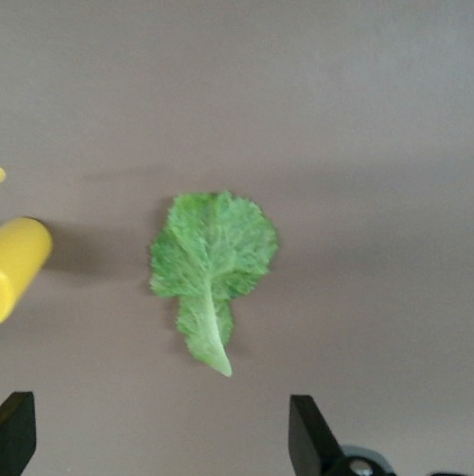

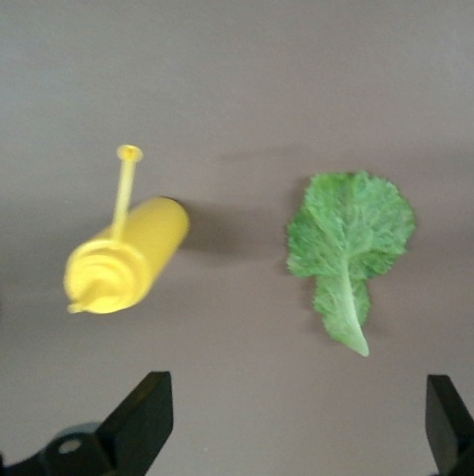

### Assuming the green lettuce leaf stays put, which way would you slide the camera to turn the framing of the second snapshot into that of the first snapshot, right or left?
Right

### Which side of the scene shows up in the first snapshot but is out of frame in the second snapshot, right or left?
Right

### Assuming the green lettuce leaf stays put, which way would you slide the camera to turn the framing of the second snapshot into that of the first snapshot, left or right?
Right

